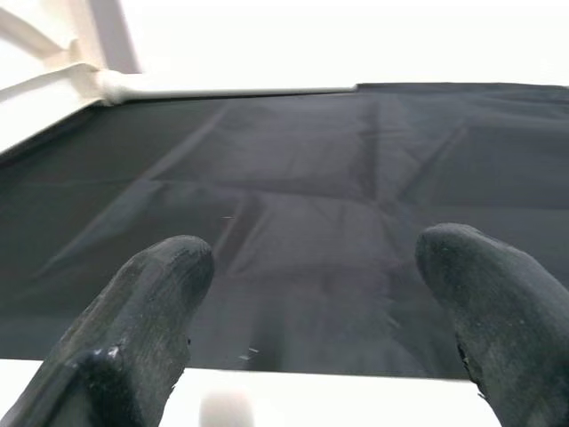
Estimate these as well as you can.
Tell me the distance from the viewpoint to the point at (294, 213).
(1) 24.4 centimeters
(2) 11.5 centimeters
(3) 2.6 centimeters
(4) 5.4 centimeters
1

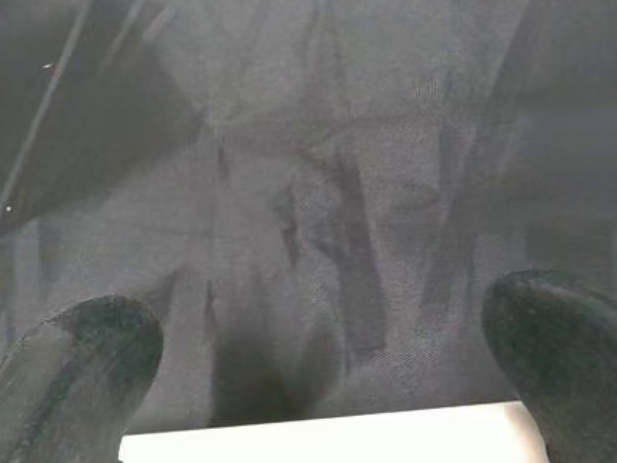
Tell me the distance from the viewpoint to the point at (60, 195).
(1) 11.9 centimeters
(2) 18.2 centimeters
2

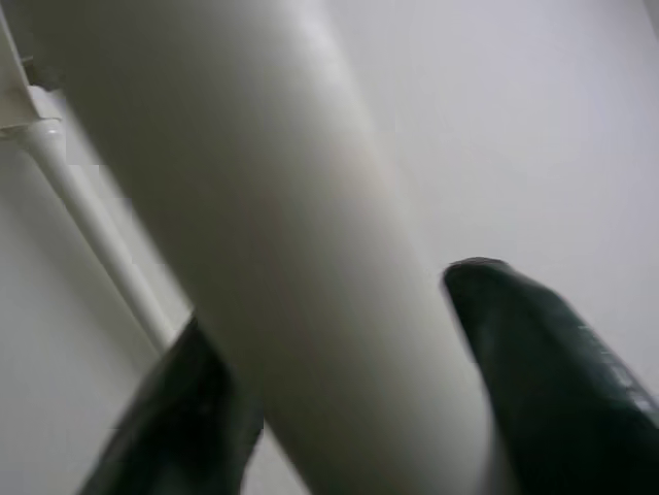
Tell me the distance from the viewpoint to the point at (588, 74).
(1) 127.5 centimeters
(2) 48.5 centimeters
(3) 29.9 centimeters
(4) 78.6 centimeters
4

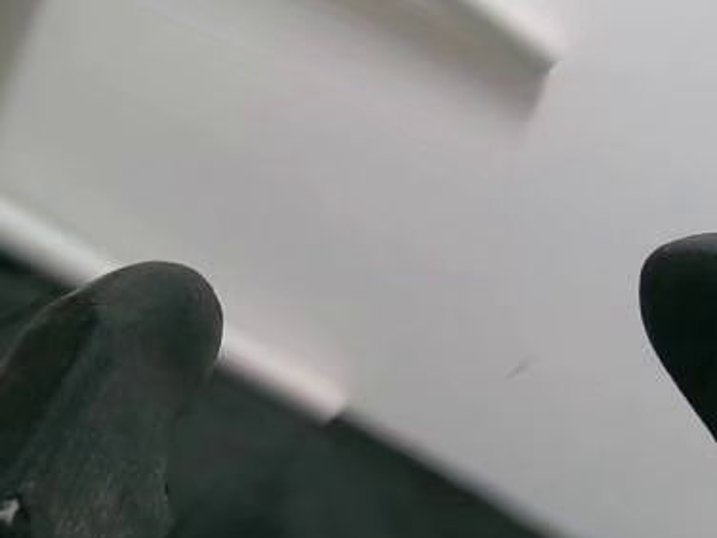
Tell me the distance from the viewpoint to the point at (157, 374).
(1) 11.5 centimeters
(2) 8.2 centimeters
2

